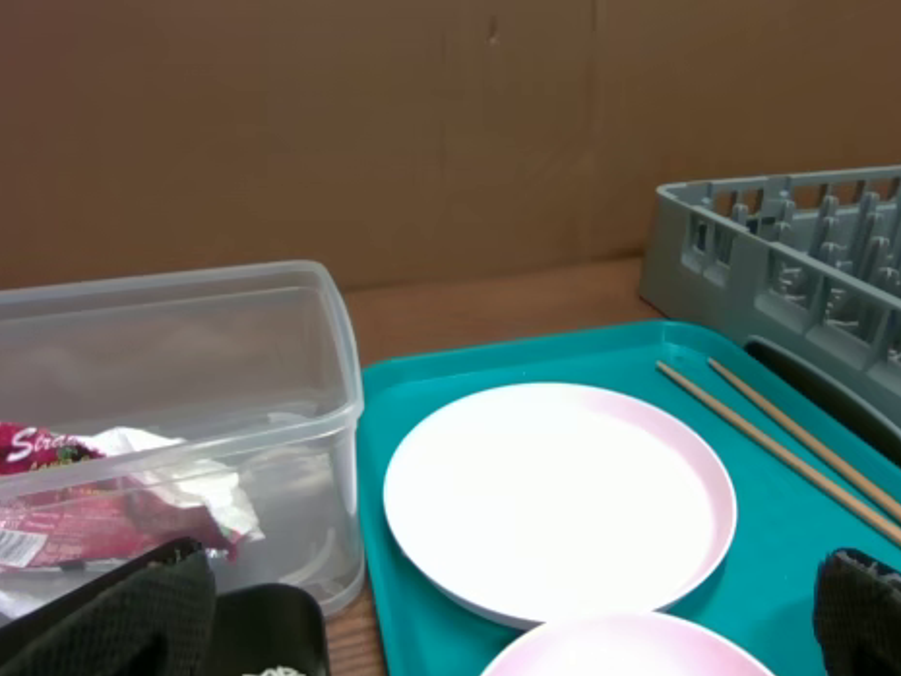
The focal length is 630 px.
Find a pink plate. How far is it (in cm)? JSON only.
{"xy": [622, 657], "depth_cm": 23.4}
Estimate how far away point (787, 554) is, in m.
0.326
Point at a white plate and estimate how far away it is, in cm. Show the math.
Location: (555, 492)
Edges: (388, 522), (728, 479)
Size in pixels = √((728 − 388)² + (522 − 479)²) = 343 px
Actual size ≈ 18.4 cm
Distance from the camera = focal length × actual size / size in pixels = 630 × 18.4 / 343 = 33.8 cm
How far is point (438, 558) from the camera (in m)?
0.311
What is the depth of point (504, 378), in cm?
47.0
